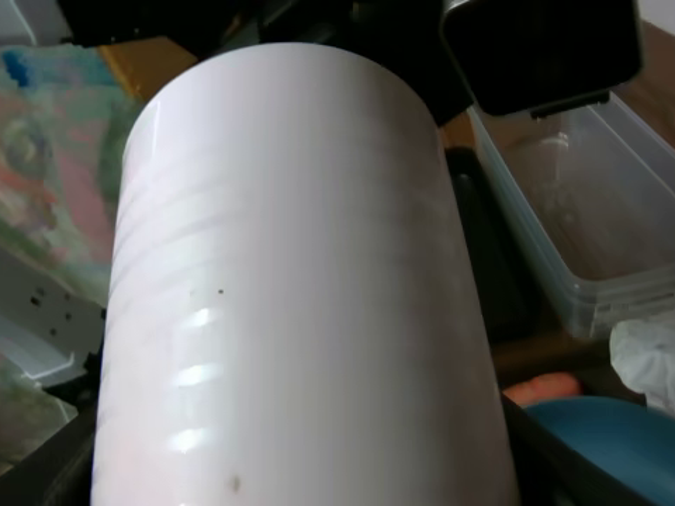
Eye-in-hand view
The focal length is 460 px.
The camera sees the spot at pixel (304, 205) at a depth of 68 mm.
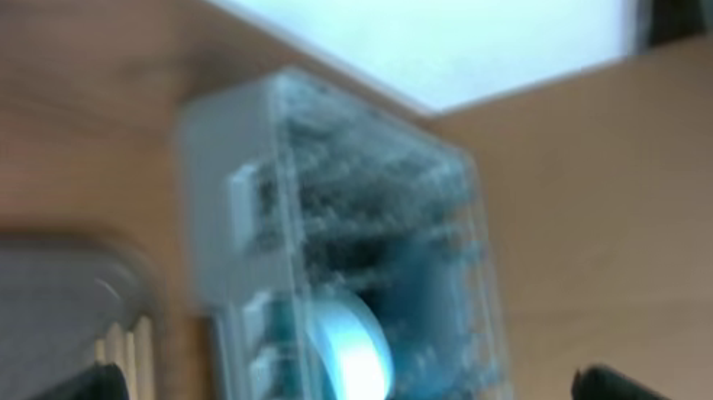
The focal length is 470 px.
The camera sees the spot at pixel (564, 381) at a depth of 824 mm.
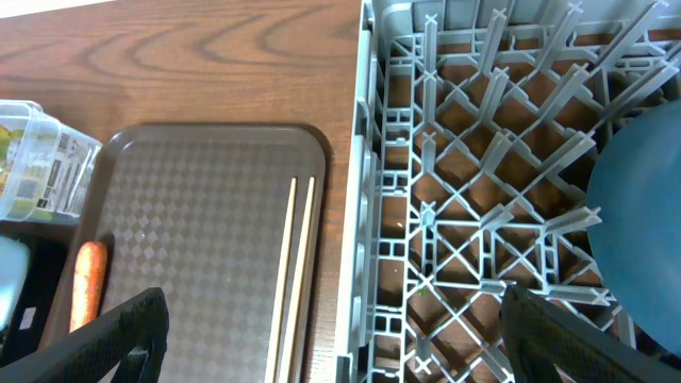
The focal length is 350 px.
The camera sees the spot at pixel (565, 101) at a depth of 283 mm.
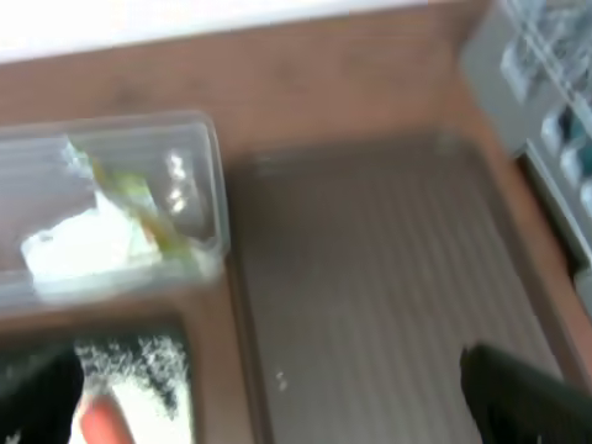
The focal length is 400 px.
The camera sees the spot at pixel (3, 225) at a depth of 385 mm.
